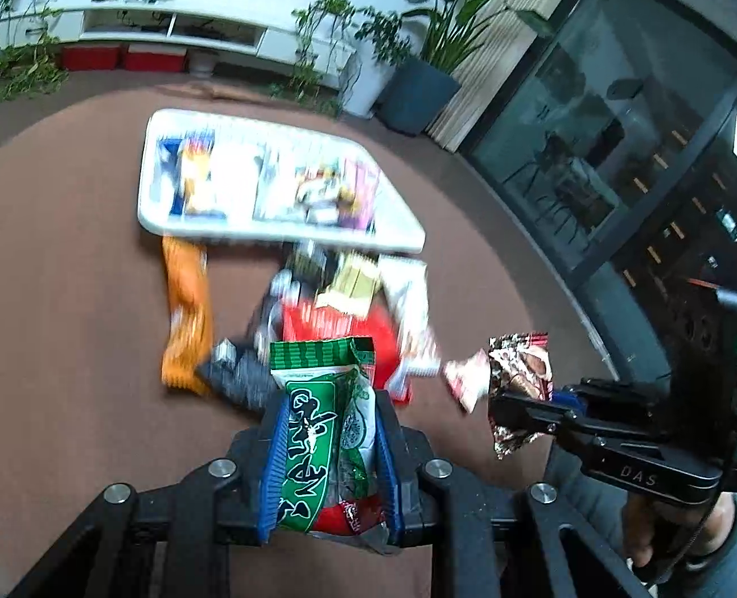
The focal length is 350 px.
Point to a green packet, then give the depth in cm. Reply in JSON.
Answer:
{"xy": [326, 447], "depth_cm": 10.8}

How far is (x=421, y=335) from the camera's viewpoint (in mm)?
336

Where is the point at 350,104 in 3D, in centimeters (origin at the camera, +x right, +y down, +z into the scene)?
(-8.3, -124.6, 201.9)

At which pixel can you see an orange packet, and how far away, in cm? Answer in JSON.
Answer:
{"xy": [188, 319], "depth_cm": 22.0}

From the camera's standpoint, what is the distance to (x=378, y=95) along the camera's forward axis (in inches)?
81.61

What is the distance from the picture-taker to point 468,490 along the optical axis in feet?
0.233

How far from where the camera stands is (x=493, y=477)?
0.300 meters

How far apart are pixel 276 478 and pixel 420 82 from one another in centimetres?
238.5

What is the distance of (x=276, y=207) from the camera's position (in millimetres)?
316

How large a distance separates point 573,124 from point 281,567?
10.500ft

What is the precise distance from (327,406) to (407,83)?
2.371m

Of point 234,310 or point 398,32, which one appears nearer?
point 234,310

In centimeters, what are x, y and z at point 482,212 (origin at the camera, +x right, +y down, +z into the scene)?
(76.2, -57.1, 220.2)

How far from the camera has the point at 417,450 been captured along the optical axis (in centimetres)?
9.1

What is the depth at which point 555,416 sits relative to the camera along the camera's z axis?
0.167 meters

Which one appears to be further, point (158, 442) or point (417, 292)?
point (417, 292)

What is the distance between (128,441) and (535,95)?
3280mm

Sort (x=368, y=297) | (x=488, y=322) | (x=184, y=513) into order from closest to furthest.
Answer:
(x=184, y=513) < (x=368, y=297) < (x=488, y=322)

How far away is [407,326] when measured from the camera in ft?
1.086
